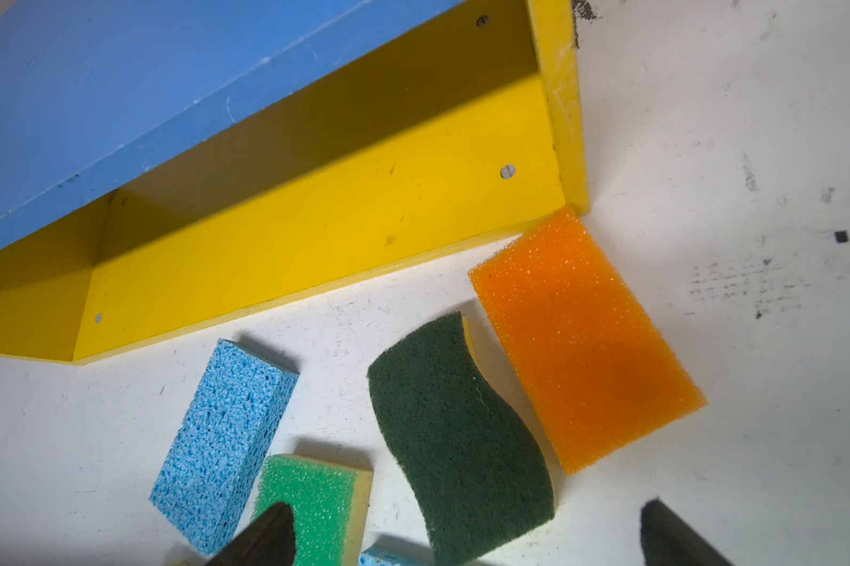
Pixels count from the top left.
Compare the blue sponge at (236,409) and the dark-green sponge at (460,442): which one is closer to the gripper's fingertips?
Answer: The dark-green sponge
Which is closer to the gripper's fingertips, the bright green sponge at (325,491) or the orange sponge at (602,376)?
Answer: The orange sponge
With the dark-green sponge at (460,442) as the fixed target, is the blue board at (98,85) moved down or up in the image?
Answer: Down
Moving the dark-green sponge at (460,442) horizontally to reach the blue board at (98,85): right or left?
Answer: Left
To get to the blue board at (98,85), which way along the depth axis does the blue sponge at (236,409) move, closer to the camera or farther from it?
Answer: Closer
